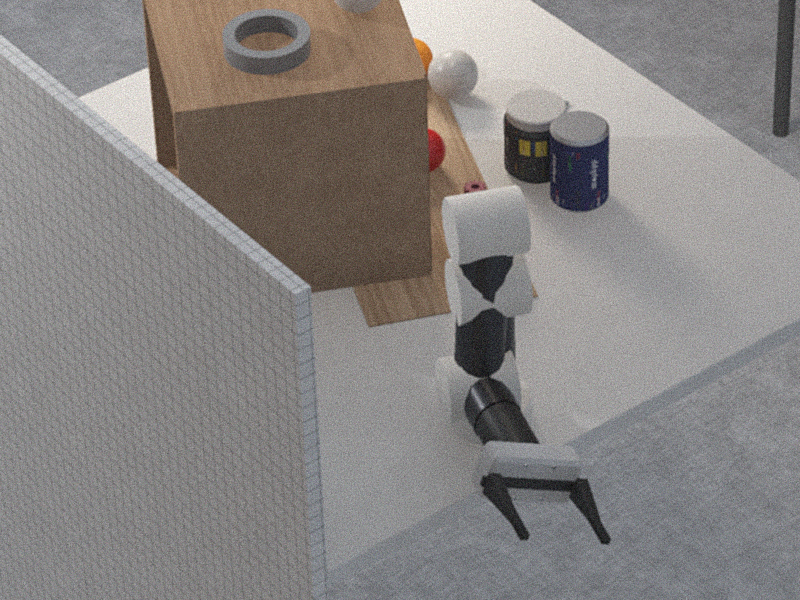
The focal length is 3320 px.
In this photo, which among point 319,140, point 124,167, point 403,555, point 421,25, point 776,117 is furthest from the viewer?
point 776,117

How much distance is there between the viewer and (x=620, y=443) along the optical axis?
5.027 metres

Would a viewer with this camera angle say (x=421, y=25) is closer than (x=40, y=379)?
No

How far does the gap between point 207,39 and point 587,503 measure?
0.770 metres

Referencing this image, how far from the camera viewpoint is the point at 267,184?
12.947 feet

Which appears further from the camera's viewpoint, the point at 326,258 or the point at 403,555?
the point at 403,555

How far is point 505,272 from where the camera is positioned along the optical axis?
3706 mm

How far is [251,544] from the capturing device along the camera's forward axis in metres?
3.742

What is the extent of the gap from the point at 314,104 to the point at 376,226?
20.2cm

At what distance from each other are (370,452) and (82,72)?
2.170 m

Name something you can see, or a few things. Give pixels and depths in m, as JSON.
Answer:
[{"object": "can", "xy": [579, 161], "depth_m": 4.122}, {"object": "jar", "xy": [530, 134], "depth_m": 4.176}]

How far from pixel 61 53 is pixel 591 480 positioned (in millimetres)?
1472

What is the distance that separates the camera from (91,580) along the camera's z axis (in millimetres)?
4193

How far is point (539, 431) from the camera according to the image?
12.621 ft

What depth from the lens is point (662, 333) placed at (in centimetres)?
398.2

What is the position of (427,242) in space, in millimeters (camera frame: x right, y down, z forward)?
(33, -70, 4046)

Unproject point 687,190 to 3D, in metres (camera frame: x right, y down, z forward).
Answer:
(0.364, -0.139, 4.206)

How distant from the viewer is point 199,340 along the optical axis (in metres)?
3.635
